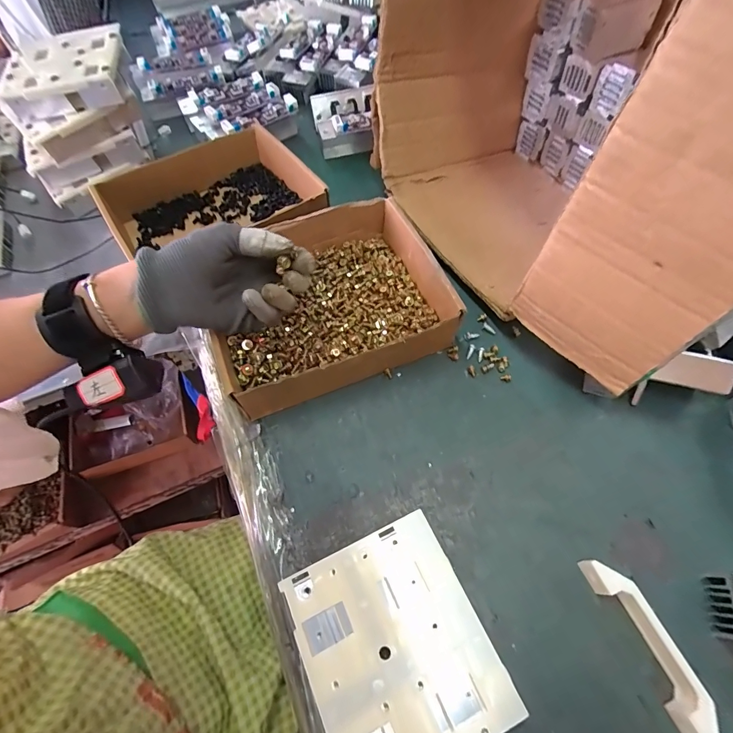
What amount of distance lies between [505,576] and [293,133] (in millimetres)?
623

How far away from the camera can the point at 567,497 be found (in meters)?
0.30

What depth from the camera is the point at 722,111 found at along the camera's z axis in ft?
0.61

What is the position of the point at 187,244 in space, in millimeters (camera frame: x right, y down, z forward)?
(-136, -92, 286)

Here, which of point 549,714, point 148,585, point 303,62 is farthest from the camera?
point 303,62

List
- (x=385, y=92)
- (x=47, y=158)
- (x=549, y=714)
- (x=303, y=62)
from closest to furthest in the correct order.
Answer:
1. (x=549, y=714)
2. (x=385, y=92)
3. (x=47, y=158)
4. (x=303, y=62)

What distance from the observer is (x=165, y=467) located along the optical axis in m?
0.76

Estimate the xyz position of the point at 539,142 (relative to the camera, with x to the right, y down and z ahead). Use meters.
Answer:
(0.220, -0.284, 0.487)

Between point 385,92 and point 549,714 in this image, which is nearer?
point 549,714

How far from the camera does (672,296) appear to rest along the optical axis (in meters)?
0.24

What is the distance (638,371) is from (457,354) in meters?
0.14

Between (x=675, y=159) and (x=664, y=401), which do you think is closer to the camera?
(x=675, y=159)

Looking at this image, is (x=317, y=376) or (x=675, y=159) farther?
(x=317, y=376)

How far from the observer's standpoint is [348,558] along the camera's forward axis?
0.26 m

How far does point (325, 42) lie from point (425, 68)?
0.28 meters

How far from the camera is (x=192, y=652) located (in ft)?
1.11

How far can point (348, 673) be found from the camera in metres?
0.23

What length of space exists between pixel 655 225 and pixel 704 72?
0.07 meters

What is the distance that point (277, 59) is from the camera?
61.3cm

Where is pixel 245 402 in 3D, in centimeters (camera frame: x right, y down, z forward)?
(-10.0, 3.0, 30.9)

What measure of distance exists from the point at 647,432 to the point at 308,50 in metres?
0.72

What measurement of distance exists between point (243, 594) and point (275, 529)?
165 millimetres

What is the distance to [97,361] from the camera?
0.28 meters
